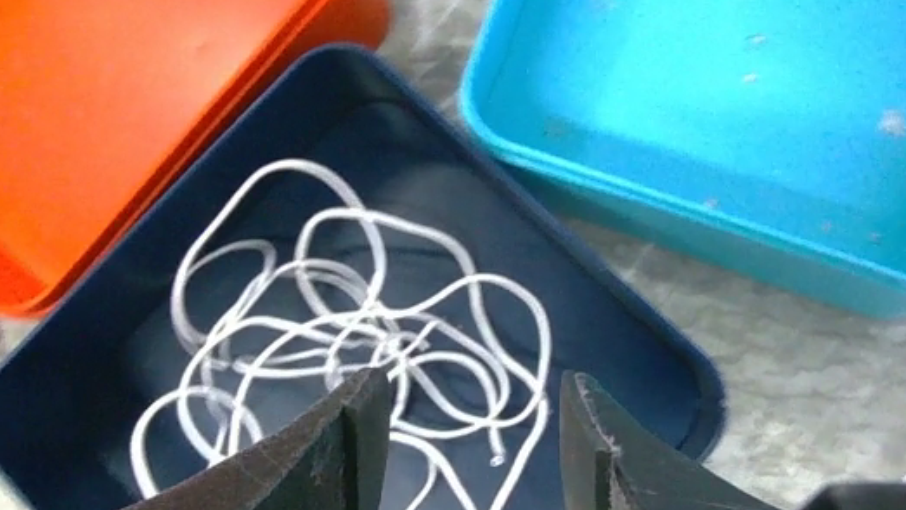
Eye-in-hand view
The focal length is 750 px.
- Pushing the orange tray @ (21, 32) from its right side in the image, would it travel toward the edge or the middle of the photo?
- the edge
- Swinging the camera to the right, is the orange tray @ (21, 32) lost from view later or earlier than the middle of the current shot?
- earlier
